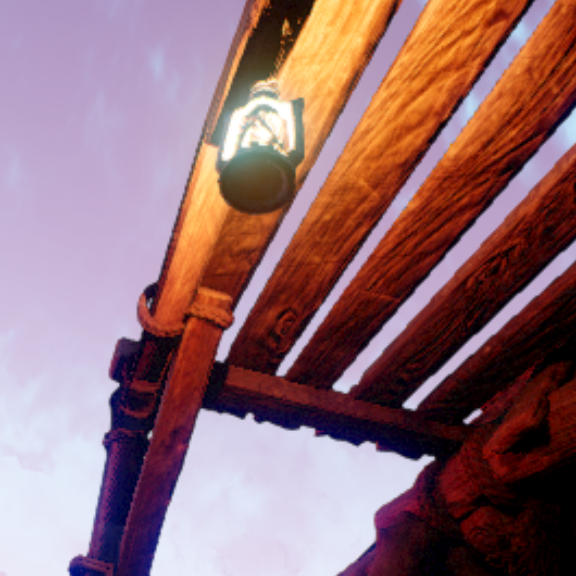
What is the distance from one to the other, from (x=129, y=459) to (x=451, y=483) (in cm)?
213

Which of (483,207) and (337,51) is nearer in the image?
(337,51)

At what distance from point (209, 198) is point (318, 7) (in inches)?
29.9

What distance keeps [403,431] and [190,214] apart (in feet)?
7.76

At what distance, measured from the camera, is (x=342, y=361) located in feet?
14.3

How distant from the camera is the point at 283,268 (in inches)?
149

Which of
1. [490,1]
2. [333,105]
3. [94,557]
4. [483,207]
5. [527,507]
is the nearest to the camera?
[490,1]

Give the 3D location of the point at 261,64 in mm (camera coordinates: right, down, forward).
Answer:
(-117, -716, 2591)

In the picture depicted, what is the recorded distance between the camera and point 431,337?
4171mm

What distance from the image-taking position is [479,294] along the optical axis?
12.8 ft

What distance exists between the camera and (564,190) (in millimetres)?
3415

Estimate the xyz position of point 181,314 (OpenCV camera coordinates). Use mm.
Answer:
(-551, 149, 3556)

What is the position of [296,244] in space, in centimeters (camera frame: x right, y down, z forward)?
(2, -18, 367)

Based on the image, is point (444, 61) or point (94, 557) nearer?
point (444, 61)

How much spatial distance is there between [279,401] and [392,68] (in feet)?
7.03

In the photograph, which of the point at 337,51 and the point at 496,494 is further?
the point at 496,494

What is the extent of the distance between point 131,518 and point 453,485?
2.19 metres

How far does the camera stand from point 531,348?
419cm

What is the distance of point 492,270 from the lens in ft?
12.4

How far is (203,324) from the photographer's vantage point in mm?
3561

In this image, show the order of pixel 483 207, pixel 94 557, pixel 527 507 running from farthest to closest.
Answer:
pixel 527 507, pixel 94 557, pixel 483 207

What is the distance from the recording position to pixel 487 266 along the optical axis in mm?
3752

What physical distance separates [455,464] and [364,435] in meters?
0.62
